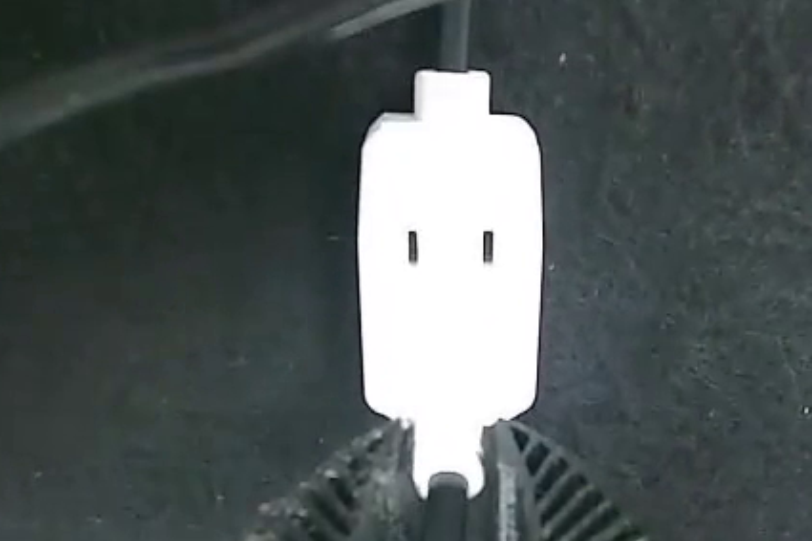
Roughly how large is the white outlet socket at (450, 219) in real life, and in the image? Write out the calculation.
Actual size ~ 6.2 cm
Opposite edges: (450, 71), (450, 471)
Apparent size = 471 - 71 = 400 px
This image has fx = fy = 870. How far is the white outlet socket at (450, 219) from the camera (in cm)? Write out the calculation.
Distance from the camera = focal length * actual size / apparent size = 870 * 6.2 / 400 = 13.5 cm
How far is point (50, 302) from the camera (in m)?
0.15
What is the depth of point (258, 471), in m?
0.17
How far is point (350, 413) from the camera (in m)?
0.17
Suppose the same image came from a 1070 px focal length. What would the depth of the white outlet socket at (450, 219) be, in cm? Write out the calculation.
Distance from the camera = focal length * actual size / apparent size = 1070 * 6.2 / 400 = 16.6 cm
